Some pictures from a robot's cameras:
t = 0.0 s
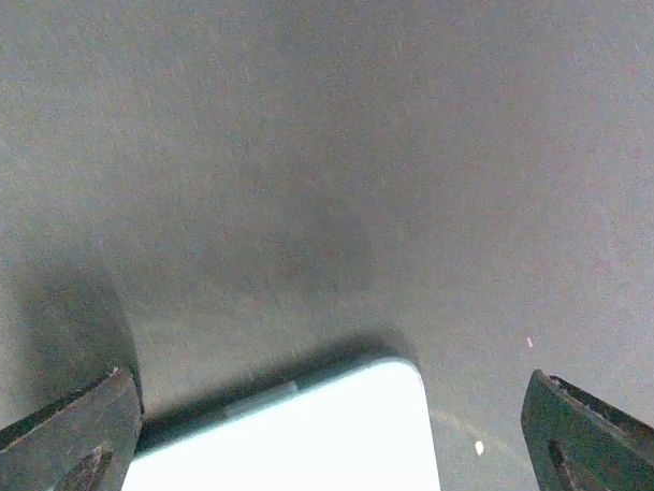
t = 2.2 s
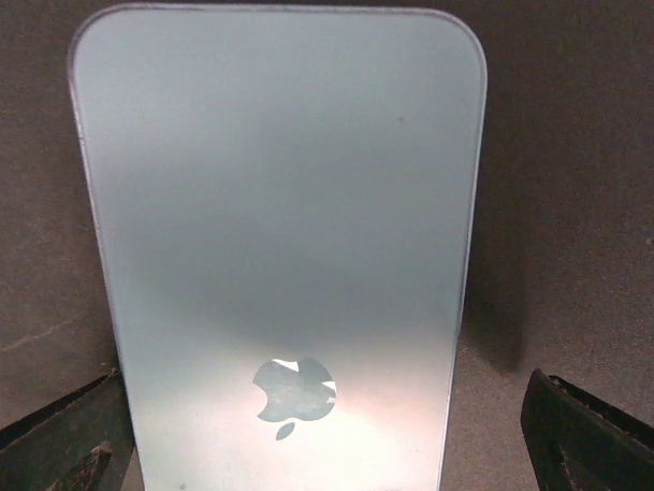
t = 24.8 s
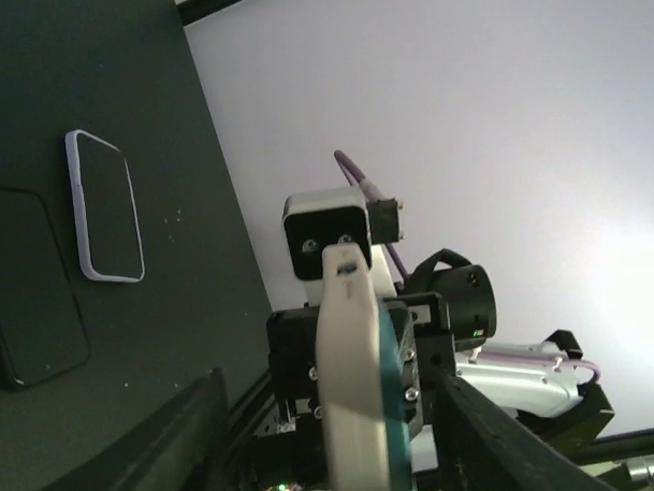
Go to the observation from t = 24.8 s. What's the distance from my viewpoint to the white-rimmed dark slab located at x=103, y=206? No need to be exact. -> 42 cm
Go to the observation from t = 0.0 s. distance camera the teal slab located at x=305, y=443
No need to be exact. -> 11 cm
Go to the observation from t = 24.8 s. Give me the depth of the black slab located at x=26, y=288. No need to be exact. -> 31 cm
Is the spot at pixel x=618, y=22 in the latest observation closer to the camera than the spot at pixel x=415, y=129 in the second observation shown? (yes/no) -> no
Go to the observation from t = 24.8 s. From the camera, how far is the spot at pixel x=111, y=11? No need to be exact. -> 56 cm
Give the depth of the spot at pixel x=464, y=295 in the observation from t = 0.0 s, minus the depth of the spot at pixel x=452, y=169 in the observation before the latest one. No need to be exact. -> 5 cm
